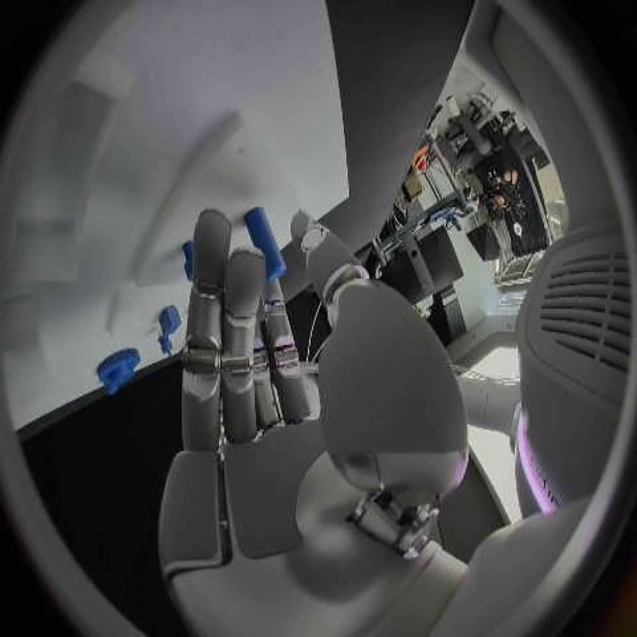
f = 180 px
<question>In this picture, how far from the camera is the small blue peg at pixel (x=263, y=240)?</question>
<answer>Close to 0.116 meters.</answer>
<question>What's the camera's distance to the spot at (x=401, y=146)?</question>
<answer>0.151 meters.</answer>
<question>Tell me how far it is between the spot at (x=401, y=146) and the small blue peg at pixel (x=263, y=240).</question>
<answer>About 0.177 meters apart.</answer>
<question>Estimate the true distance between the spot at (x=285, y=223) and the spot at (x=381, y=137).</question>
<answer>roughly 0.116 meters</answer>
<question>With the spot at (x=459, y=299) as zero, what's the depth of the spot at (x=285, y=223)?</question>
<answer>Estimated -2.451 meters.</answer>
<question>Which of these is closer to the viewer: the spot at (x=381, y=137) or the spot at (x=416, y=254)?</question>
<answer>The spot at (x=381, y=137) is nearer the lens.</answer>
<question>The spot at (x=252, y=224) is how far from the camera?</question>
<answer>Approximately 0.116 meters.</answer>
